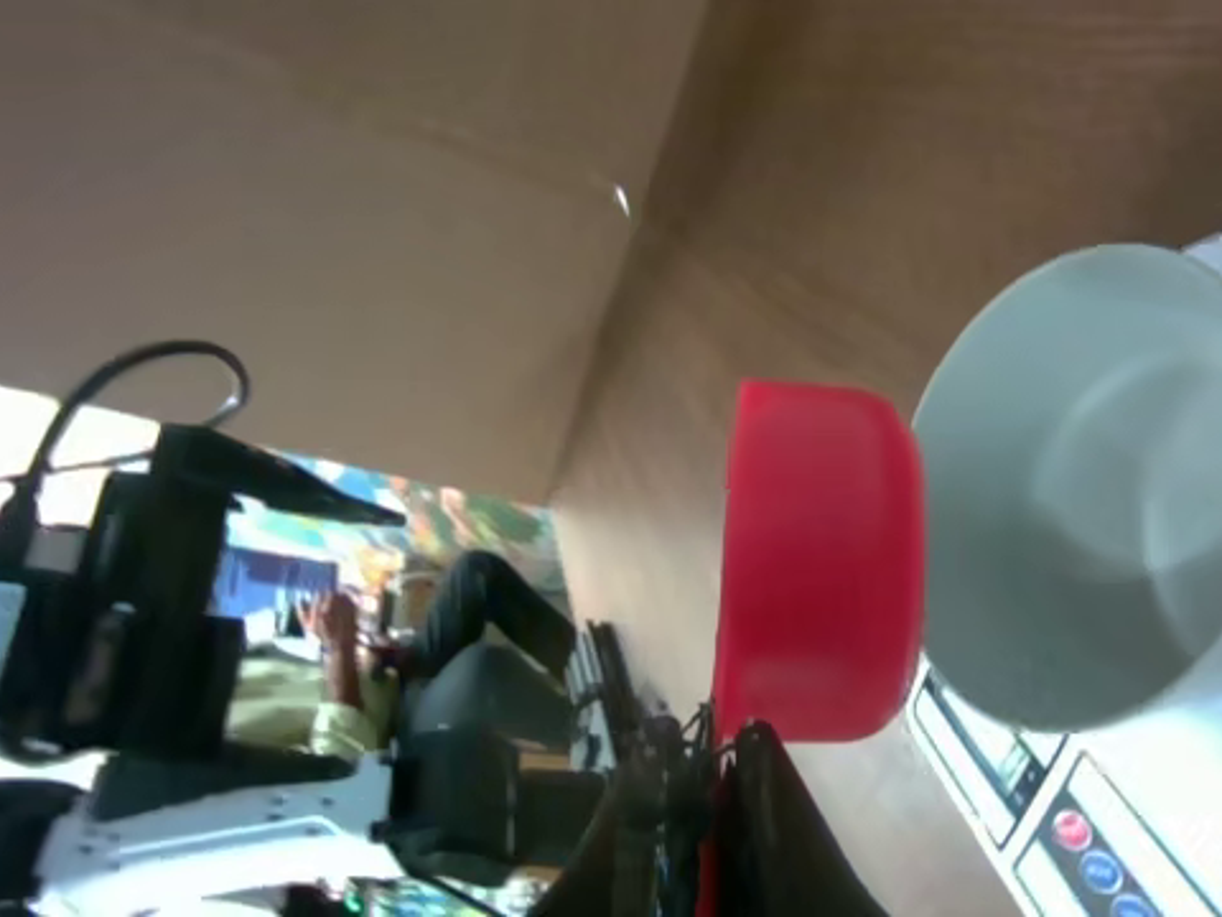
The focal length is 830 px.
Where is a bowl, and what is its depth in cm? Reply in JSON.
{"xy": [1141, 462], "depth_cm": 23.0}
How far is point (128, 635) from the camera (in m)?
0.291
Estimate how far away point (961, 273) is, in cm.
39.0
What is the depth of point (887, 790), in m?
0.359
